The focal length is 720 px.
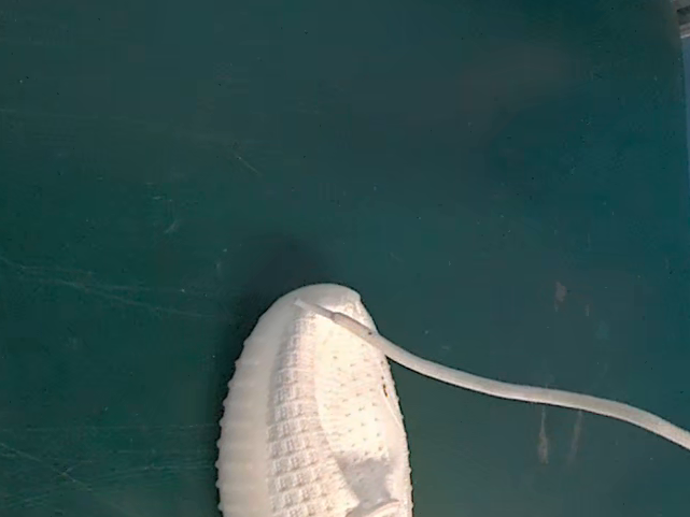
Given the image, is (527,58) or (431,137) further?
(527,58)

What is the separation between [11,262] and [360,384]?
13.1cm

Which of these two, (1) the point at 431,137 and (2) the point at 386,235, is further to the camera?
(1) the point at 431,137

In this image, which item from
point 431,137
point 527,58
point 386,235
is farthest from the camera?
point 527,58

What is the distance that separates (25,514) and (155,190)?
4.40 inches

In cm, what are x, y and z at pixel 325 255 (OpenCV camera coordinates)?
(-0.5, 0.0, 35.7)

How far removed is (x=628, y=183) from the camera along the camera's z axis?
59.4cm

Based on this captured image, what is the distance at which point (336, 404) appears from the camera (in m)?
0.310

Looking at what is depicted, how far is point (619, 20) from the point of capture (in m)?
0.605

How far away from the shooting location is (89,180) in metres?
0.288

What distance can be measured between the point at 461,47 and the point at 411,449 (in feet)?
0.739

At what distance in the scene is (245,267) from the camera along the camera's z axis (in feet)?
1.073

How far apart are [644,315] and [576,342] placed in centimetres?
12.6

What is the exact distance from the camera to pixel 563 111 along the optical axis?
1.719 ft

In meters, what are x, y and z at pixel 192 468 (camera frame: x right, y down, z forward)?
(-0.054, 0.077, 0.302)

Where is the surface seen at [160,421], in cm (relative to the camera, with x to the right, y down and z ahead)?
(-6.3, 5.8, 29.6)

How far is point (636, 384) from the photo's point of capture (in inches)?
22.67

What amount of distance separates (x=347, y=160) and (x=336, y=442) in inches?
5.16

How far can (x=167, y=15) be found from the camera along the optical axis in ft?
1.031

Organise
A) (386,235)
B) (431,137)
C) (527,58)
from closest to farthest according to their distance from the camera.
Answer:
1. (386,235)
2. (431,137)
3. (527,58)

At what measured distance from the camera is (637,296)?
58.9cm

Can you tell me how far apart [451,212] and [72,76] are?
205mm
